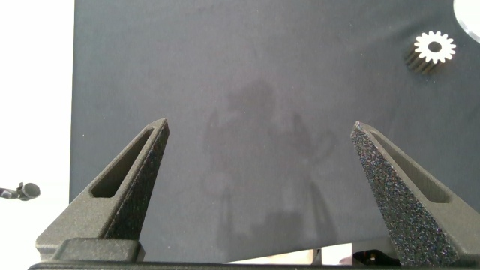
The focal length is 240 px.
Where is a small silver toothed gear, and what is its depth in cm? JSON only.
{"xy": [432, 51], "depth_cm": 28.7}
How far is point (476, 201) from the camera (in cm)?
25.5
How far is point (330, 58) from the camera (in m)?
0.318
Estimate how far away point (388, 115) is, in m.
0.290
